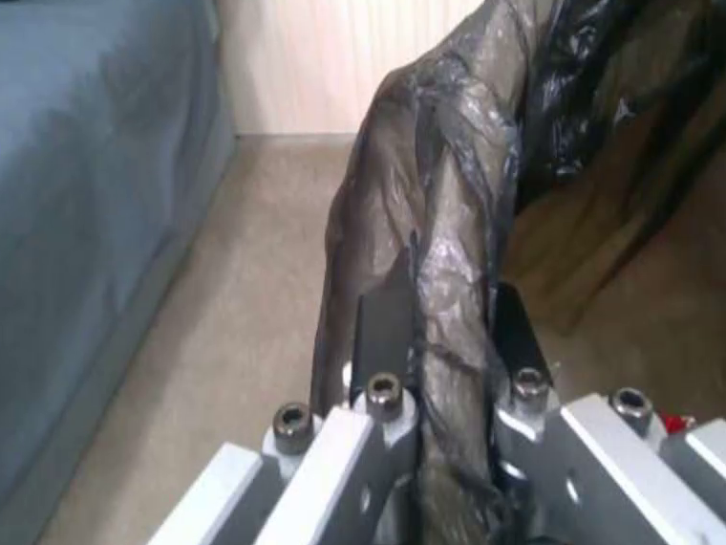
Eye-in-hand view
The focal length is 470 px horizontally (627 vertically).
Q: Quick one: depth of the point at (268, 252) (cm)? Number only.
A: 78.1
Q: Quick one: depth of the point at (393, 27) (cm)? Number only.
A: 80.3
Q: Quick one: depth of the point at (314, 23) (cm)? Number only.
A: 81.6
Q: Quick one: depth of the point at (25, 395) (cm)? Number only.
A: 45.4
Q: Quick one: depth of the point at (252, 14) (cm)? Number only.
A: 82.0
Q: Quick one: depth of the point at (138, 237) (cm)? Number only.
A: 60.7
